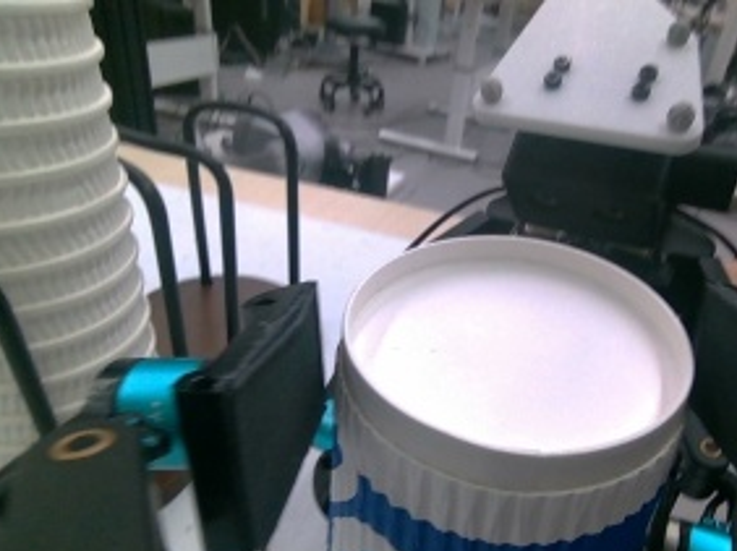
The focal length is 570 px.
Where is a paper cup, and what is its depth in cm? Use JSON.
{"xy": [516, 356], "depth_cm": 9.0}
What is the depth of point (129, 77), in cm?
114.2
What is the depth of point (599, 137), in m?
0.125
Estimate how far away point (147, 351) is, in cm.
23.4
